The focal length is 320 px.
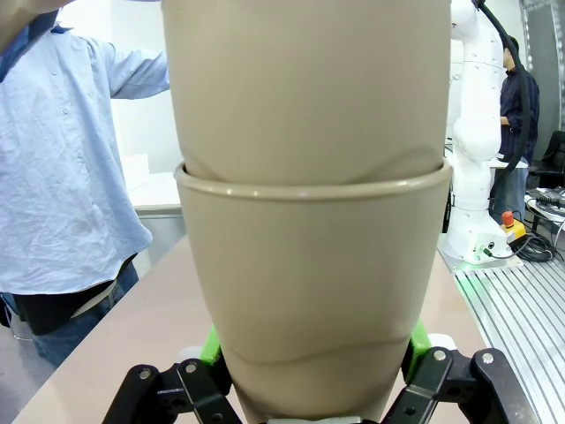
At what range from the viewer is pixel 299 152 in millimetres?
61

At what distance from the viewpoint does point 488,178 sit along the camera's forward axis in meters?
0.733

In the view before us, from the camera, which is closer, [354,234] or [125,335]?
[354,234]

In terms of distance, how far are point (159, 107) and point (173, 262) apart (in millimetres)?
1903

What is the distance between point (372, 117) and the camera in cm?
5.9

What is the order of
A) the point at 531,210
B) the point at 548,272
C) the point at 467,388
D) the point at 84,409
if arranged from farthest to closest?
the point at 531,210
the point at 548,272
the point at 84,409
the point at 467,388

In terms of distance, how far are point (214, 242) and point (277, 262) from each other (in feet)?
0.054

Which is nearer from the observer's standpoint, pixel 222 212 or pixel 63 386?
pixel 222 212

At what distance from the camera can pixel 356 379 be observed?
91 millimetres

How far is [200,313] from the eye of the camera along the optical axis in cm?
49.3

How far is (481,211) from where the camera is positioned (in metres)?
0.763

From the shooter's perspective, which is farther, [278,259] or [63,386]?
[63,386]

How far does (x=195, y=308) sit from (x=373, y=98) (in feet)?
1.665

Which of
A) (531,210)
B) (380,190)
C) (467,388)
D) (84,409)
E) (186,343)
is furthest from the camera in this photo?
(531,210)

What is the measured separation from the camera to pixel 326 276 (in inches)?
2.82

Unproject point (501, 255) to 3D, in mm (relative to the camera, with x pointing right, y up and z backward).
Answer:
(609, -77, -771)

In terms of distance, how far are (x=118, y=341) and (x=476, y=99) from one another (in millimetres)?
905

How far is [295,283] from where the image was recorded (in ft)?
0.239

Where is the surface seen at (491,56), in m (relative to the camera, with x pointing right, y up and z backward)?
(0.509, 0.432, -0.607)

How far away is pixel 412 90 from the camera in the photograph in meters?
0.058

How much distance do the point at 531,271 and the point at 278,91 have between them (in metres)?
0.961

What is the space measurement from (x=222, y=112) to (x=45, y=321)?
62.4 centimetres

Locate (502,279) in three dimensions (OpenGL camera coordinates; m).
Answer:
(0.565, -0.134, -0.707)
